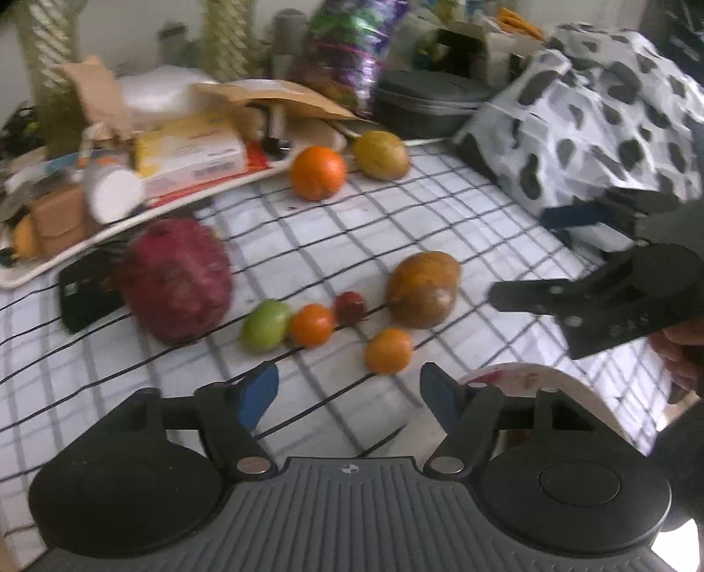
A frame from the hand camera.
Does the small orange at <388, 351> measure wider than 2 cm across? yes
